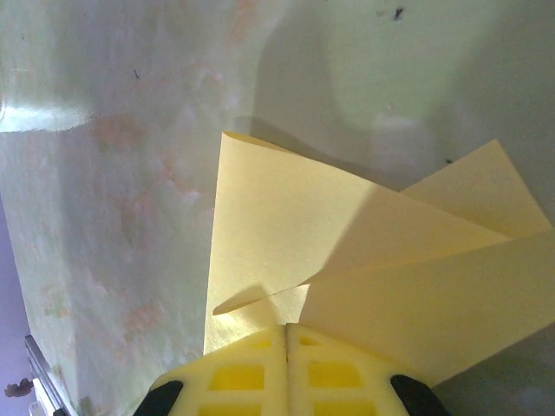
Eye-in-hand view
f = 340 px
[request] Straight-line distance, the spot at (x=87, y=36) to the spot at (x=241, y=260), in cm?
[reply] 14 centimetres.
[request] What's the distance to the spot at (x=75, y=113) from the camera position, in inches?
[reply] 8 inches.
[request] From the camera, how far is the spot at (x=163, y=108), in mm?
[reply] 123 millimetres.
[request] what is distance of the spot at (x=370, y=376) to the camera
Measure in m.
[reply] 0.06 metres.
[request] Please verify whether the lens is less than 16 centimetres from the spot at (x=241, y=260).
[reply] Yes.
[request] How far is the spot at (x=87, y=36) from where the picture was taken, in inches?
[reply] 6 inches.
